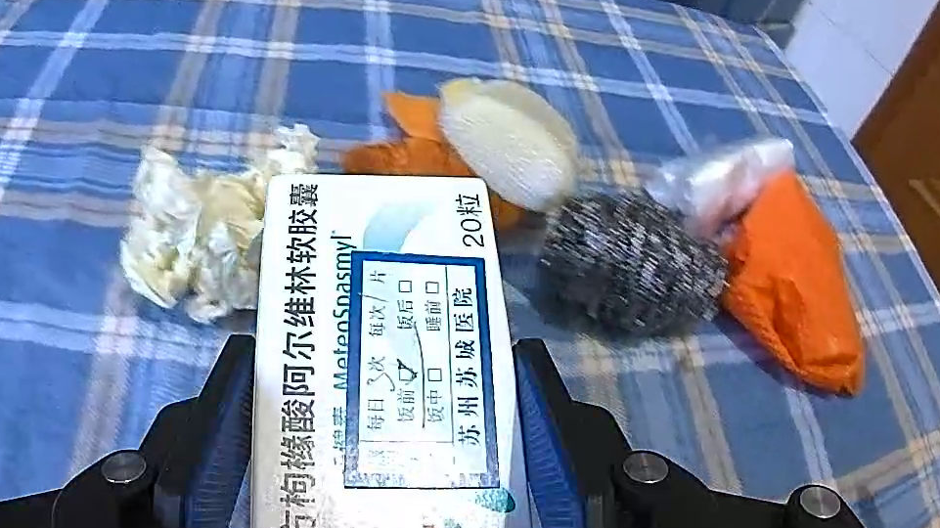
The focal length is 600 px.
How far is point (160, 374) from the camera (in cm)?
16.0
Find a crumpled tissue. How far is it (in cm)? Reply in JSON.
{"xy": [201, 231], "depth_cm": 15.4}
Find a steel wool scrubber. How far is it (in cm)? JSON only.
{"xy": [630, 274], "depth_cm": 17.0}
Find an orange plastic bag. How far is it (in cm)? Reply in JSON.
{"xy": [791, 289], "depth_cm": 18.3}
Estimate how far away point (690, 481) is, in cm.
7.1
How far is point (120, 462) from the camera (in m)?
0.074
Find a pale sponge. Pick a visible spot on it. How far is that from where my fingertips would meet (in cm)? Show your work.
Where the fingertips would meet: pixel (389, 351), depth ≈ 13.1 cm
Pale sponge: pixel (508, 141), depth ≈ 17.1 cm
Forward = object depth − fingertip depth = 17.1 − 13.1 = 4.0 cm
Right of the fingertips ≈ 3.4 cm
Down from the fingertips ≈ -5.0 cm
Distance = √(forward² + right² + down²) = √(4.0² + 3.4² + (-5.0)²) = 7.2 cm
